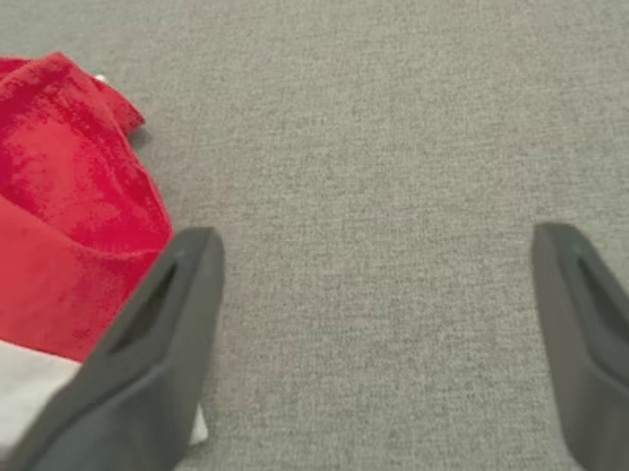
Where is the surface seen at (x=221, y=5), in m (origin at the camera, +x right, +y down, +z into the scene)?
(-0.046, -0.115, 0.384)

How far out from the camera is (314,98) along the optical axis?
1.010ft

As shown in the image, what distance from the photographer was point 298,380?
0.223 metres

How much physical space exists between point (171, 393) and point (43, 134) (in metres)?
0.207

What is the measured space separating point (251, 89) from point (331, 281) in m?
0.113

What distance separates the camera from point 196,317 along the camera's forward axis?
0.094 m

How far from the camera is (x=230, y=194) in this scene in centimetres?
27.8

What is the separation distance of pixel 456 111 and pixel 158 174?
0.114m

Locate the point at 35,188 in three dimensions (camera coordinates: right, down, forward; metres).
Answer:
(-0.091, -0.016, 0.258)

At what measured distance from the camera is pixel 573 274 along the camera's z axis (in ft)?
0.310

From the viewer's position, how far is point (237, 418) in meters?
0.220

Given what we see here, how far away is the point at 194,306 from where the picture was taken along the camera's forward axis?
0.094m

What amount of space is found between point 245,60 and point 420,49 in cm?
7.7

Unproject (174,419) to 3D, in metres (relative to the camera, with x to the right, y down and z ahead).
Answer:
(-0.015, 0.020, 0.086)

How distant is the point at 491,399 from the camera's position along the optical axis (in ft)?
0.686

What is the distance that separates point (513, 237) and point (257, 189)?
0.091 meters

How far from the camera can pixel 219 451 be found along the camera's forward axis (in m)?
0.215

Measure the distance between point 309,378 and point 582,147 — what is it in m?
0.123
